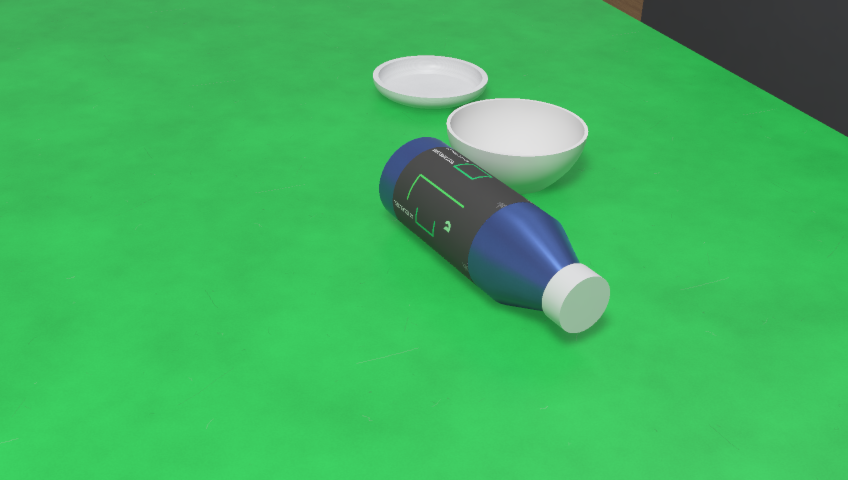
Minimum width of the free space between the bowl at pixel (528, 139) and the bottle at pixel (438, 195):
0.6 inches
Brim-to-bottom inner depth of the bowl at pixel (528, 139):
1.2 inches
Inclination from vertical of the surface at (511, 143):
39 degrees
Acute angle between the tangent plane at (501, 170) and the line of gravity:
21 degrees
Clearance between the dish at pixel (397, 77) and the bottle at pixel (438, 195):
5.2 inches
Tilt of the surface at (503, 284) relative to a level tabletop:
85 degrees
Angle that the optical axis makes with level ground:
30 degrees
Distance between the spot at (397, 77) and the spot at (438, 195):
10.3 inches
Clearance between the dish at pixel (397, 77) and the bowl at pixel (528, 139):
2.3 inches
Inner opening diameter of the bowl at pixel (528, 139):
3.2 inches
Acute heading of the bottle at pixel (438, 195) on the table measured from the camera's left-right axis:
58 degrees
